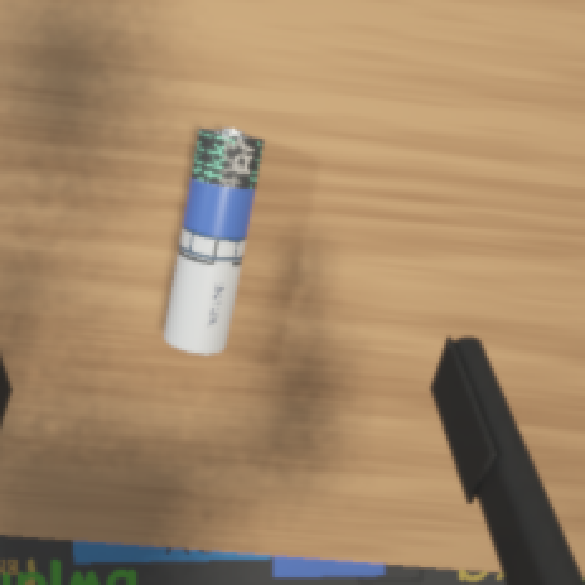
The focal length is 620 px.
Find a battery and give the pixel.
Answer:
(213,240)

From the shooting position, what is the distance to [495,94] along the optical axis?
0.683 feet

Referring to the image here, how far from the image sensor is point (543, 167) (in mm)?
219

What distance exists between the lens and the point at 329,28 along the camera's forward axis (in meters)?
0.193

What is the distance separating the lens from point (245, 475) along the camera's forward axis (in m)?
0.237

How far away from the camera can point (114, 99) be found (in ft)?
0.617

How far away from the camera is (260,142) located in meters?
0.184

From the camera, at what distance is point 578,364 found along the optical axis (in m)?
0.244
